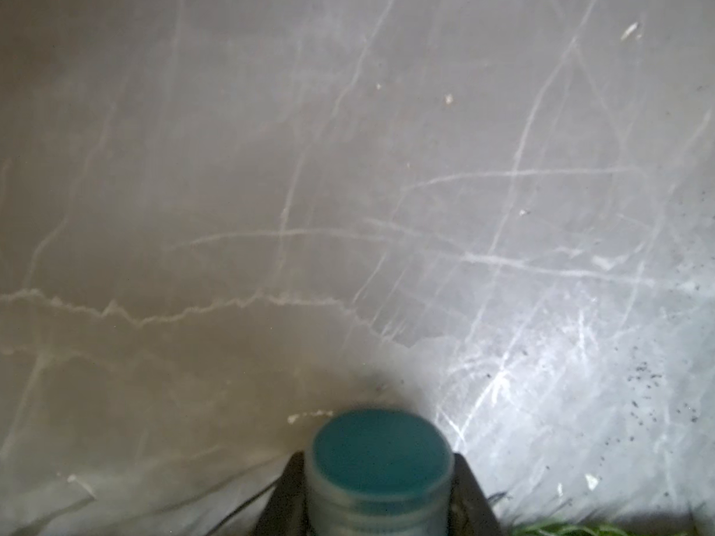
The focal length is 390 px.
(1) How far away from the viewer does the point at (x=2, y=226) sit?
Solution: Roughly 9.4 centimeters.
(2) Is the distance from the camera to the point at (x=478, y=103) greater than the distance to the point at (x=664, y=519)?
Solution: No
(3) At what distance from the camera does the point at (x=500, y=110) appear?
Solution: That's 9.5 centimeters.
